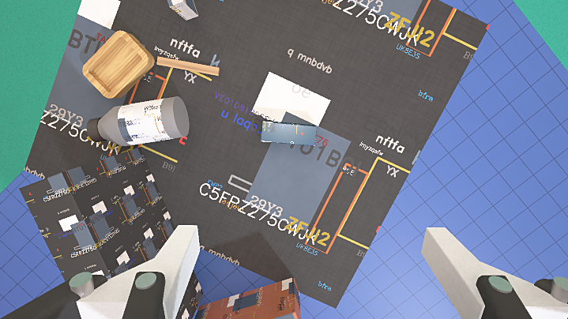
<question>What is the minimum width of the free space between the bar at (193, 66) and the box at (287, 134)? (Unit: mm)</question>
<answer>81</answer>
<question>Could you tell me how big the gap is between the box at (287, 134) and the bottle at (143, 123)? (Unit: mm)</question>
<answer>94</answer>
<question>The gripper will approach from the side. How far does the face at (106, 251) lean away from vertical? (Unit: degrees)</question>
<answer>0</answer>
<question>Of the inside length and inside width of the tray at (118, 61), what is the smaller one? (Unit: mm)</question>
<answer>38</answer>
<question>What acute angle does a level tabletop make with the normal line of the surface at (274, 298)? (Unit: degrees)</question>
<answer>0</answer>
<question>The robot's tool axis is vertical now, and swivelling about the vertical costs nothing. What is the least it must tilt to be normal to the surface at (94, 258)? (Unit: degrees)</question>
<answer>0</answer>
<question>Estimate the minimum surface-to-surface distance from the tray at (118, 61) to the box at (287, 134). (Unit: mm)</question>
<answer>159</answer>
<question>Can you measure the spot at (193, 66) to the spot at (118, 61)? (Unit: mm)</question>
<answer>97</answer>
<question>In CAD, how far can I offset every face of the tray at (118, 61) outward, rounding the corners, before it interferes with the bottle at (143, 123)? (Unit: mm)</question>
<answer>13</answer>
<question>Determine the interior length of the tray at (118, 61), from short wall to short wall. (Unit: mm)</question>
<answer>62</answer>
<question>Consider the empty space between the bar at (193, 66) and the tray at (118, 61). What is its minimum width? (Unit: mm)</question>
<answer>6</answer>
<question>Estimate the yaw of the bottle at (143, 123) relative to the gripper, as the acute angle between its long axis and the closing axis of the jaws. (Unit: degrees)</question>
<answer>9</answer>
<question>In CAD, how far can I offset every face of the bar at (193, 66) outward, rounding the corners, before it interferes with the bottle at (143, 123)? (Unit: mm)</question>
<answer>37</answer>
